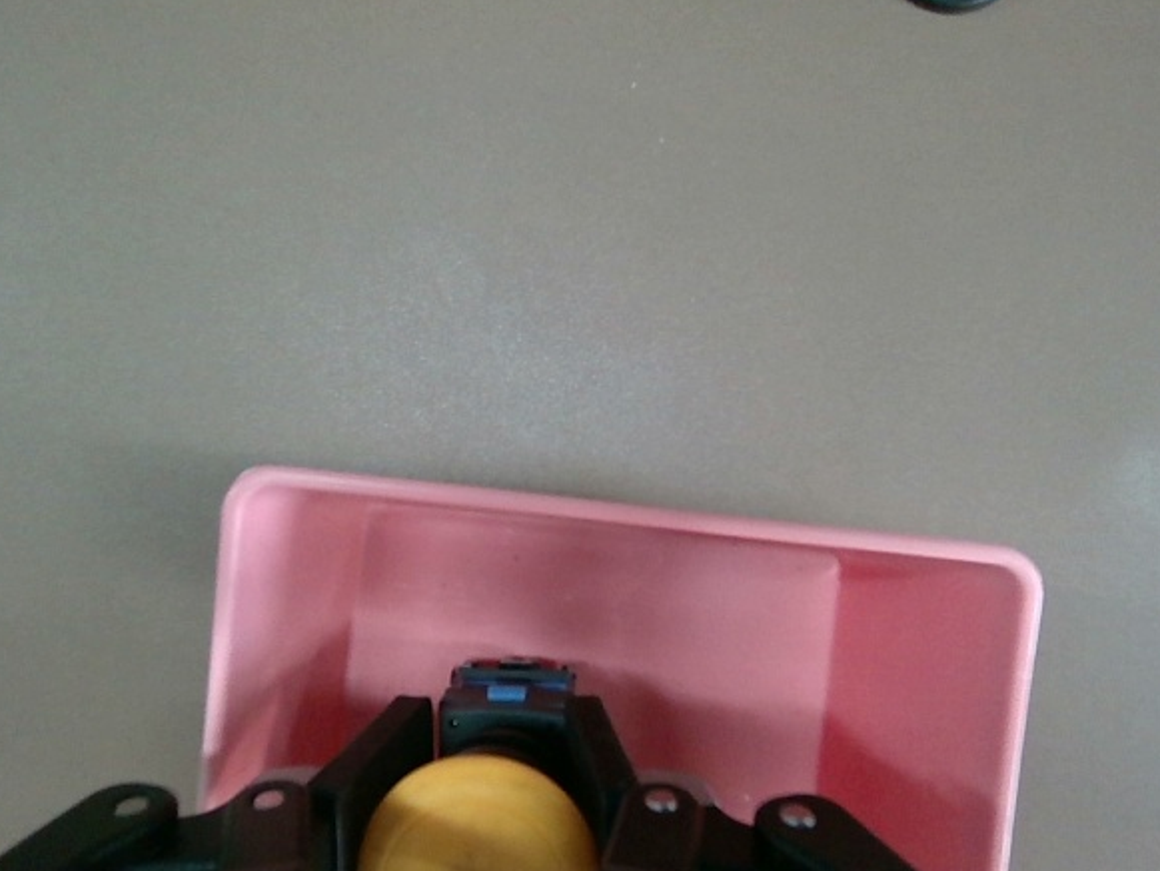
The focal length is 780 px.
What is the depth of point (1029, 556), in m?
0.206
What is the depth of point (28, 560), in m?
0.202
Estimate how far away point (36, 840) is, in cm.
9.9
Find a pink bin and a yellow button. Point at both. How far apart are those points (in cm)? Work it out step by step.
Pink bin: at (771, 660), depth ~ 20.4 cm
Yellow button: at (478, 846), depth ~ 12.1 cm
Difference across the image ~ 7.0 cm
Depth difference = 20.4 - 12.1 = 8.3 cm
Straight-line distance = sqrt(difference across the image**2 + depth difference**2) = sqrt(7.0**2 + 8.3**2) = 10.9 cm
